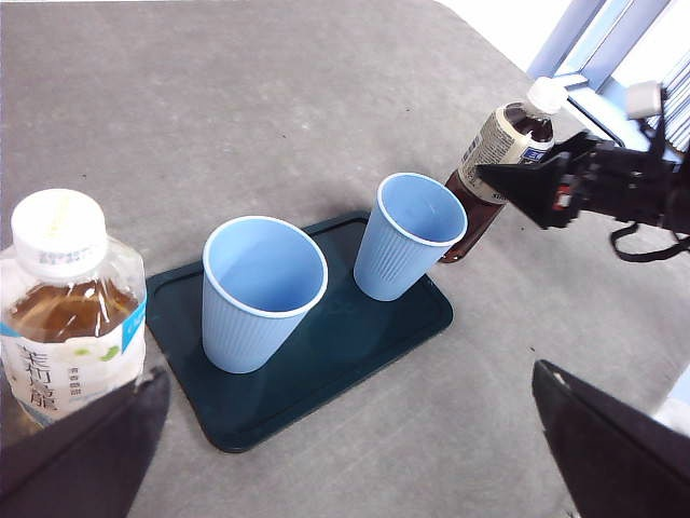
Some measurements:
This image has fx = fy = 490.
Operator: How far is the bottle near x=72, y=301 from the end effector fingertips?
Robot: around 0.135 m
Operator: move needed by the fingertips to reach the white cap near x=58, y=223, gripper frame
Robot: 0.109 m left / 0.020 m up / 0.068 m forward
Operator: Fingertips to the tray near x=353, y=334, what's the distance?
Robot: around 0.329 m
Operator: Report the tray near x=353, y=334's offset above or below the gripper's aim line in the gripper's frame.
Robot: 0.150 m down
